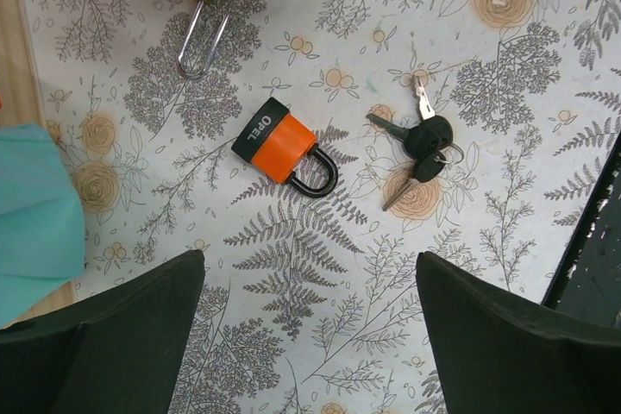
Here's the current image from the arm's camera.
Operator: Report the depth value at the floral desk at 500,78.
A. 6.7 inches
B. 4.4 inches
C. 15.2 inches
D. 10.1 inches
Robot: D.
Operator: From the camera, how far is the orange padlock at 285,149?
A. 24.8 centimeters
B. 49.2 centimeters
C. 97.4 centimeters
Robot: A.
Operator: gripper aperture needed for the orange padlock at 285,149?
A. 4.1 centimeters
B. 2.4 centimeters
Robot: A.
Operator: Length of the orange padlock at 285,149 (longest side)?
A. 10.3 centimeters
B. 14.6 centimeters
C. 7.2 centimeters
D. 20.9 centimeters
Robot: C.
